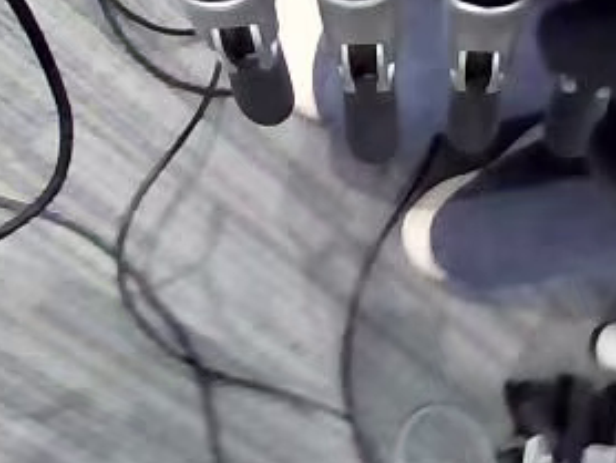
Between the spot at (608, 446) and the spot at (34, 182), what's closest to the camera? -> The spot at (34, 182)
Say the depth of the spot at (393, 247). -> About 24.9 inches
Tell me the distance from the viewpoint to the spot at (83, 25). -> About 21.7 inches
Distance of the spot at (255, 85) relative to the spot at (83, 25)? -> About 17.4 inches
Do you think the spot at (255, 85) or the spot at (136, 200) is closer to the camera? -> The spot at (255, 85)
The spot at (165, 366) is how far from the camera? -> About 22.2 inches
Distance from the spot at (393, 247) to the spot at (136, 200)? -> About 8.8 inches
